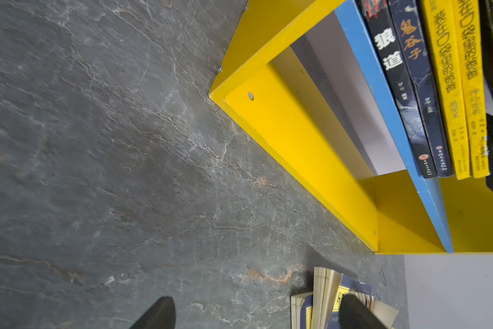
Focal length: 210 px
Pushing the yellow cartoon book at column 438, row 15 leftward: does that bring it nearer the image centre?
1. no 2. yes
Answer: 2
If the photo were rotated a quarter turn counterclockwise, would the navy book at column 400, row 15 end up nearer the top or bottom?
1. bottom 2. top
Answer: 2
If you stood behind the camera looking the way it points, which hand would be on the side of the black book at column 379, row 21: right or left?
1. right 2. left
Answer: 1
